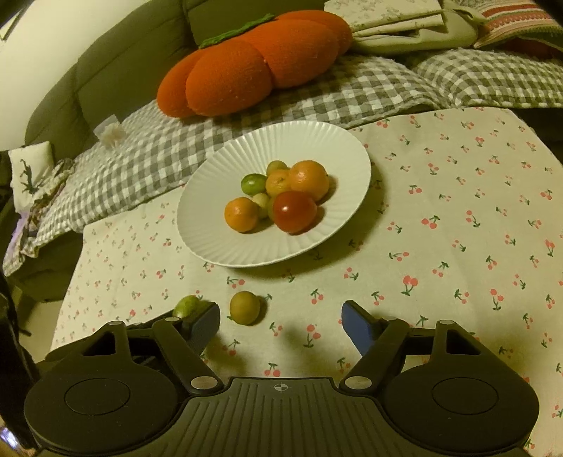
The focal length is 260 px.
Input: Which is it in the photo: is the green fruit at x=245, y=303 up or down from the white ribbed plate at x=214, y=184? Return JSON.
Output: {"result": "down"}
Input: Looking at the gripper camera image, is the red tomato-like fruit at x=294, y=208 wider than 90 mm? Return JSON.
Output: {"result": false}
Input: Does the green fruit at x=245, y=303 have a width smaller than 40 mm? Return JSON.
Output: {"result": true}
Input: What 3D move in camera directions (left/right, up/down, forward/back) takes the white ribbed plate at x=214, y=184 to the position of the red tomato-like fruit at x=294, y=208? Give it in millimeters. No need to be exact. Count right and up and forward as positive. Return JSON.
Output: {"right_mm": 95, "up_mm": -44, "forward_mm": -94}
